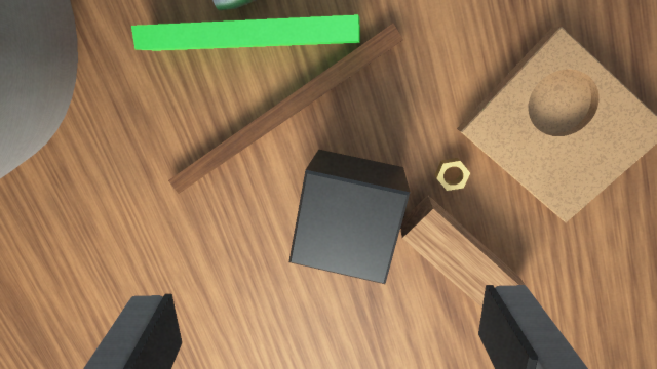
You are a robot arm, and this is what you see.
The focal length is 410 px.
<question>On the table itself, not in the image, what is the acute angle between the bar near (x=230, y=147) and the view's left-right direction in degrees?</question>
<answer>34</answer>
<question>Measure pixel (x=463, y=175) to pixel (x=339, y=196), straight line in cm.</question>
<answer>6.3</answer>
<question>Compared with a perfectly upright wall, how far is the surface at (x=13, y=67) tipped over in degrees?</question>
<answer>12</answer>
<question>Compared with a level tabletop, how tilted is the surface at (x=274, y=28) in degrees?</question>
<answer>0</answer>
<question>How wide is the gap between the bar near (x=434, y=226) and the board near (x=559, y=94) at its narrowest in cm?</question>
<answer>3.1</answer>
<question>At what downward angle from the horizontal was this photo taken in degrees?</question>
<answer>72</answer>
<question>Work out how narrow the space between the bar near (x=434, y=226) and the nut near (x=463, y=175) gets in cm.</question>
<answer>0.8</answer>
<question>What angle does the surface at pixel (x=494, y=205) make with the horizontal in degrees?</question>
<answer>0</answer>
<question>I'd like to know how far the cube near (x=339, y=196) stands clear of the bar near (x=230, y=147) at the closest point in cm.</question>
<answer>2.0</answer>
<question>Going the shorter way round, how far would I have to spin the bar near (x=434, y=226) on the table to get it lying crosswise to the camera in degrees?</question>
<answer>41</answer>
